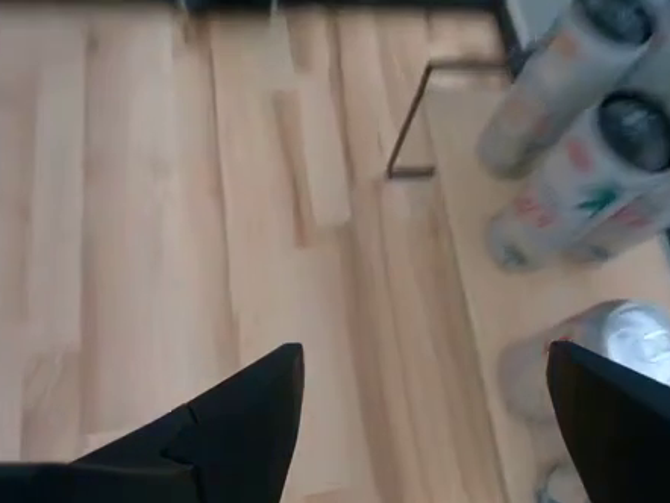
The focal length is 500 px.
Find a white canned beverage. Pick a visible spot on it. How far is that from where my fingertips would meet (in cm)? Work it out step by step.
Where the fingertips would meet: at (434, 360), depth ~ 10.9 cm
White canned beverage: at (613, 158), depth ~ 26.3 cm
Ahead = object depth - fingertip depth = 26.3 - 10.9 = 15.4 cm
Right of the fingertips ~ 11.1 cm
Down from the fingertips ~ -8.2 cm
Straight-line distance = sqrt(ahead**2 + right**2 + down**2) = sqrt(15.4**2 + 11.1**2 + (-8.2)**2) = 20.7 cm
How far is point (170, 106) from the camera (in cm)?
55.2
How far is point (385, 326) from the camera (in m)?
0.520
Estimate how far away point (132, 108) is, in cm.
54.3
